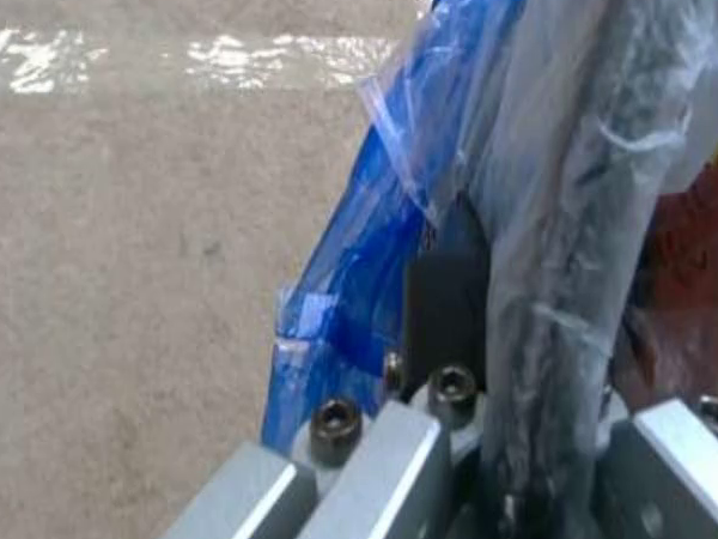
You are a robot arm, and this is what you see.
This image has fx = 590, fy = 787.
depth of point (482, 217)
A: 12.3 centimetres B: 6.0 centimetres C: 3.0 centimetres D: 25.1 centimetres
A
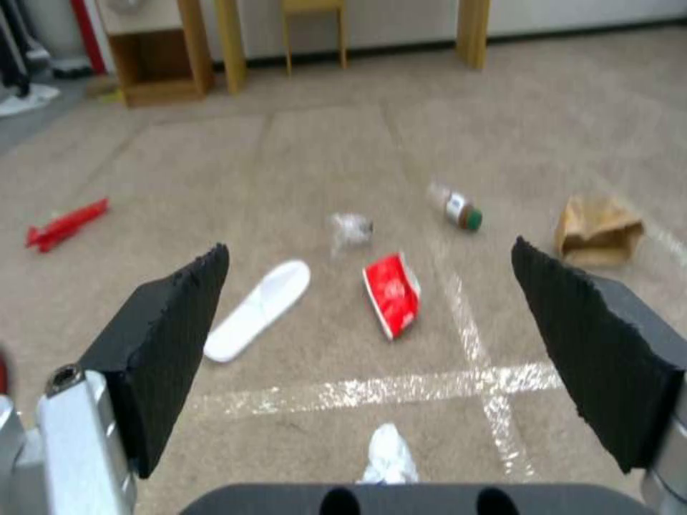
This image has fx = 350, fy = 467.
depth of point (191, 139)
A: 150.6 centimetres B: 94.3 centimetres C: 37.0 centimetres D: 59.1 centimetres
A
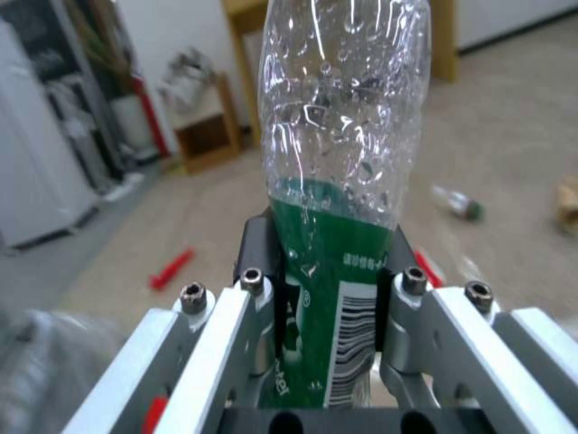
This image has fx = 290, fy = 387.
depth of point (69, 153)
A: 369.0 centimetres B: 218.3 centimetres
B
